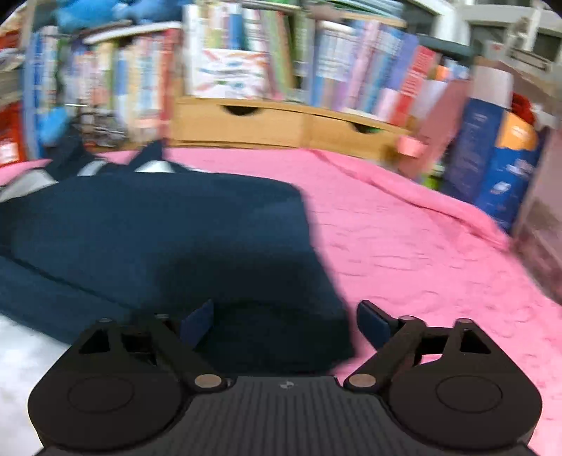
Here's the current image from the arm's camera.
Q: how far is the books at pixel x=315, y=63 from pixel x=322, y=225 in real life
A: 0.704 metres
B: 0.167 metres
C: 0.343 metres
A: C
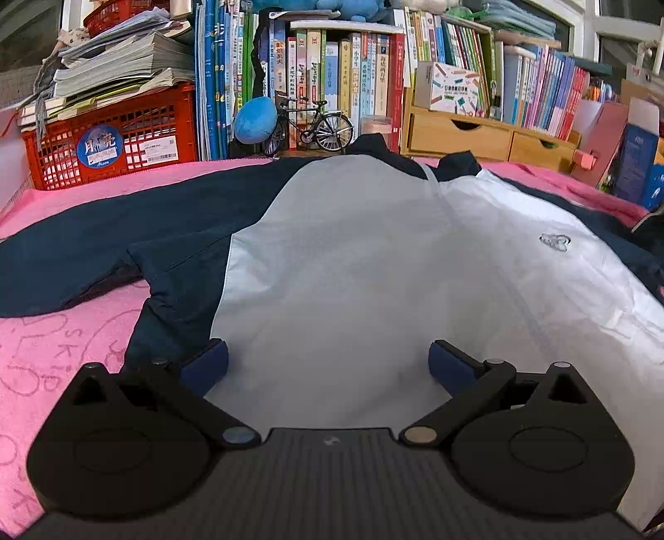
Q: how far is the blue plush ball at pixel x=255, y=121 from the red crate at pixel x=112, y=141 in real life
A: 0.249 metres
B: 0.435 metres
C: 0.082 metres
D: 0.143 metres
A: A
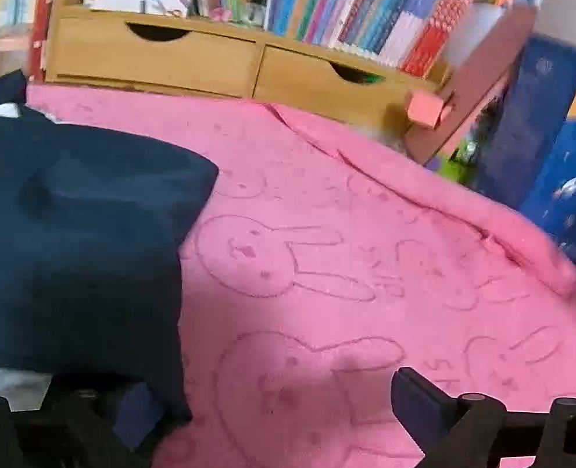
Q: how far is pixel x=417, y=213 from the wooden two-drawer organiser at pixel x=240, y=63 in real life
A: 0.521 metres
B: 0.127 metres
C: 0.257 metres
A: C
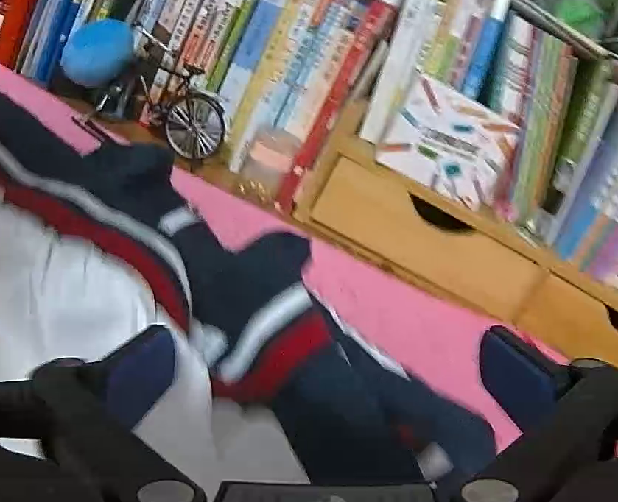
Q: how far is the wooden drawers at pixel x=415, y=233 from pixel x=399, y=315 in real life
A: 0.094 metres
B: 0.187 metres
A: A
